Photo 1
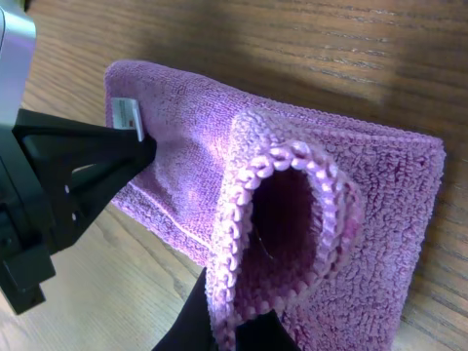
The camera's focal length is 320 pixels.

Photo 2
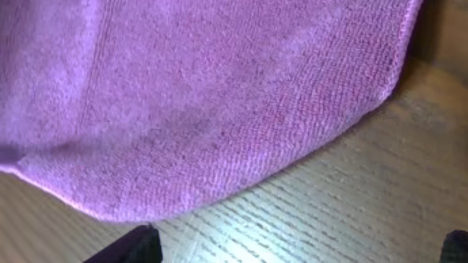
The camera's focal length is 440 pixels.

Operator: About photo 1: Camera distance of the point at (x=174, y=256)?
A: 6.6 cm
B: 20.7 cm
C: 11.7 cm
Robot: B
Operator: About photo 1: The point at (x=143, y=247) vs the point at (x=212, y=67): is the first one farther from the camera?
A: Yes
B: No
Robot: A
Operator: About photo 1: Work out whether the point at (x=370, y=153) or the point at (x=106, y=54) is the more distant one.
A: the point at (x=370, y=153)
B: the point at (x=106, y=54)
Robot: B
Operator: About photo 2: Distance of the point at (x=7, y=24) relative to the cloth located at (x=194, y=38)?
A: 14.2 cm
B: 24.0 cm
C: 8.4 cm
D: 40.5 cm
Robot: A
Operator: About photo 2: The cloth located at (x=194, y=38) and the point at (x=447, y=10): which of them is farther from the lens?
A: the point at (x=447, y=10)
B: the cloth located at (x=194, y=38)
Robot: B
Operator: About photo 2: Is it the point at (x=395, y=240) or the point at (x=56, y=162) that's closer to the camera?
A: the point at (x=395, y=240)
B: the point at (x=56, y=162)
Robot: A
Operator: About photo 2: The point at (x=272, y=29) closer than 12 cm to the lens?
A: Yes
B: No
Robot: B
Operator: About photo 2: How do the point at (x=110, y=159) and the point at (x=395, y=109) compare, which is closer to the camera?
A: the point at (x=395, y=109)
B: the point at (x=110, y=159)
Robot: A
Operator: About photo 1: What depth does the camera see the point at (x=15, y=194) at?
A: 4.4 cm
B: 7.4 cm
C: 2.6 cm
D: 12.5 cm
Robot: D
